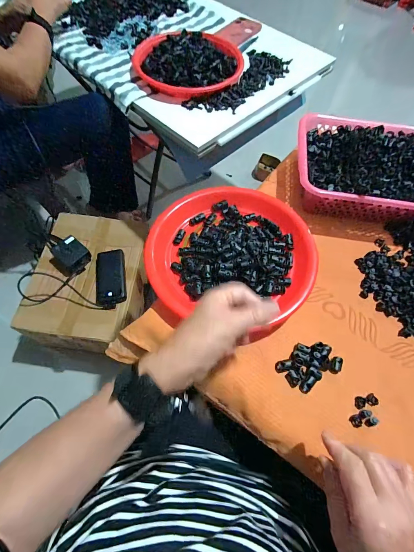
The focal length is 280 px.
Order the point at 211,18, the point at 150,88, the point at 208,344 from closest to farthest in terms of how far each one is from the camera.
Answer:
the point at 208,344 → the point at 150,88 → the point at 211,18

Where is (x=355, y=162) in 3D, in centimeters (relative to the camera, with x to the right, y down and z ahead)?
(27.2, -20.7, 52.0)

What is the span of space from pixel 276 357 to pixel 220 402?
99 mm

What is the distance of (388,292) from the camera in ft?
1.479

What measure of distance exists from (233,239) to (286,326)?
15.5 centimetres

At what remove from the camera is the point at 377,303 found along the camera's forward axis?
0.450 metres

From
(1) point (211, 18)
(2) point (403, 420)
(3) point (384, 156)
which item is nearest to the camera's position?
(2) point (403, 420)

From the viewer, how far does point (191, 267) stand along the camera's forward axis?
1.436ft

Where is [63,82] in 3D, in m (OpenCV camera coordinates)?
(-0.764, -1.034, 1.520)

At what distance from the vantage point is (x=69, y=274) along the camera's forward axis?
2.593 ft

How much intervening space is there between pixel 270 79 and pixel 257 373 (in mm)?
681

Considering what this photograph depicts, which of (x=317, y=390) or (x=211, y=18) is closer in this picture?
(x=317, y=390)

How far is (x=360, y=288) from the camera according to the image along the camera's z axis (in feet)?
1.515

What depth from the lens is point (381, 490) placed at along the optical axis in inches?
10.04

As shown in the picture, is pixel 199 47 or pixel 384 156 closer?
pixel 384 156

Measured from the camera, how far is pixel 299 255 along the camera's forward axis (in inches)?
17.58

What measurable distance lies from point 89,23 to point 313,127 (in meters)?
0.692

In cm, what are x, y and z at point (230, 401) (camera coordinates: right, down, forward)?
(3.1, 16.8, 38.1)

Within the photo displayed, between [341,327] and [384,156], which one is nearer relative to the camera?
[341,327]

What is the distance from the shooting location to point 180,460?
387mm

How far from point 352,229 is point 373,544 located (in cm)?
43.4

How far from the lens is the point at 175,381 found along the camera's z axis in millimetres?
264

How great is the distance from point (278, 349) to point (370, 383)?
13.6 centimetres
